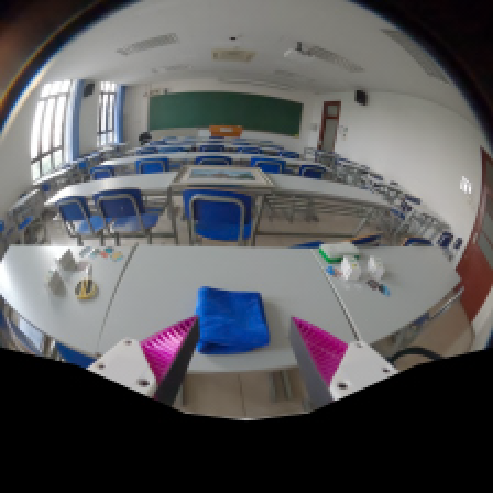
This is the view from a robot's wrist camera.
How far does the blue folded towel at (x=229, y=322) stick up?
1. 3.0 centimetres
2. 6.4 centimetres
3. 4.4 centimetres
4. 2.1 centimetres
3
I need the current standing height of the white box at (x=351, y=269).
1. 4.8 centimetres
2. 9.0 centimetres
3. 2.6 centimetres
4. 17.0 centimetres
1
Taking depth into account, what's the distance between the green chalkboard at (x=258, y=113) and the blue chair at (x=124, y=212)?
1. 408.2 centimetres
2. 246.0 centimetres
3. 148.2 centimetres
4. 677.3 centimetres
4
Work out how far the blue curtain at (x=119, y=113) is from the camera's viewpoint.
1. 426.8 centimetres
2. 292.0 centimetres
1
